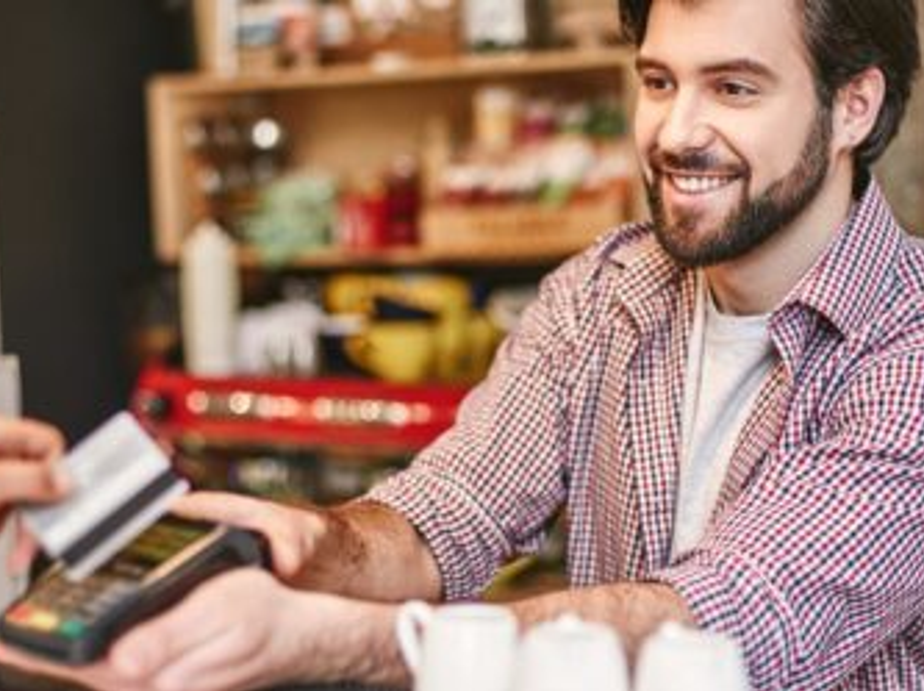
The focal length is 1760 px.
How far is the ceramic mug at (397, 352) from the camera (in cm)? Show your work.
Edge pixels: (347, 350), (436, 350)
Actual size ≈ 21.6 cm
Apparent size = 436 − 347 = 89 px
Depth = focal length × actual size / apparent size = 1760 × 21.6 / 89 = 427.1 cm
